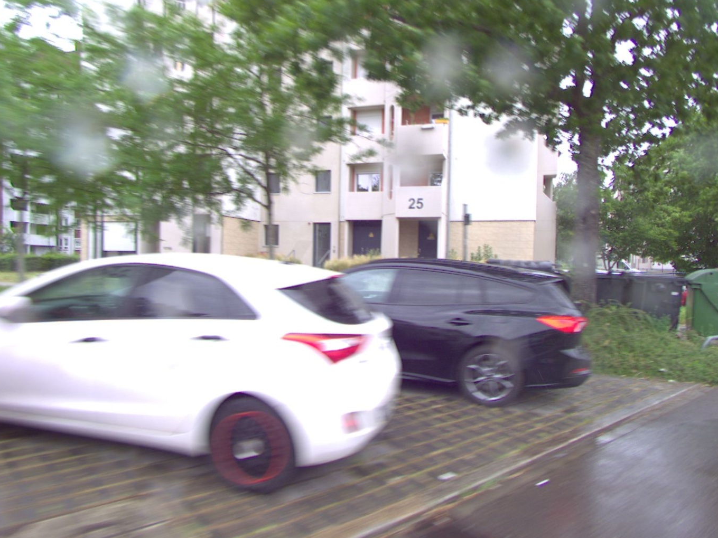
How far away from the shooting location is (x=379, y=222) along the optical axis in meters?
25.8

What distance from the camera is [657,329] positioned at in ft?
28.2

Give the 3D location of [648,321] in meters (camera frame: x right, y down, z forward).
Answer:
(5.45, 0.95, 10.08)

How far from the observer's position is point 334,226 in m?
26.1

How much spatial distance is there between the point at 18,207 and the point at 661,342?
12.2 metres

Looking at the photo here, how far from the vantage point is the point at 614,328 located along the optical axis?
8072 millimetres

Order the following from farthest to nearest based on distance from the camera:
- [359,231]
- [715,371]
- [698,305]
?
[359,231] > [698,305] > [715,371]

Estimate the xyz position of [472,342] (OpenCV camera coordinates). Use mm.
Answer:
(1252, 778, 5827)

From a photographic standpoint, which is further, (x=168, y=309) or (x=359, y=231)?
(x=359, y=231)

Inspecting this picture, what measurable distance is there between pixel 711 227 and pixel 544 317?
34.8 m

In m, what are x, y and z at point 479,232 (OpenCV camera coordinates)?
(5.51, -1.64, 24.28)

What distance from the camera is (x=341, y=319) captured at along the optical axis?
11.7ft

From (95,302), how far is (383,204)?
21610 mm

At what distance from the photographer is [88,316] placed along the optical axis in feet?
12.5

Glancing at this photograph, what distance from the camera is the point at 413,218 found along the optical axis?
25157mm

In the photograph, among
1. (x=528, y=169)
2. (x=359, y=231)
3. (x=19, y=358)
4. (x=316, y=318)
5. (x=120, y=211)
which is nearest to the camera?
(x=316, y=318)

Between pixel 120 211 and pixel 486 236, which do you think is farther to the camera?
pixel 486 236

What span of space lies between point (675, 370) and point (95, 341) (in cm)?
718

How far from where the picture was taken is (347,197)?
83.1 ft

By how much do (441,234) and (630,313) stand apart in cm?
1440

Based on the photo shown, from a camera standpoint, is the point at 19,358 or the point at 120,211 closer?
the point at 19,358

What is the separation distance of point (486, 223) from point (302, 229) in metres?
9.07

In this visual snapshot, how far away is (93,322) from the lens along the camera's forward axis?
3.70 metres
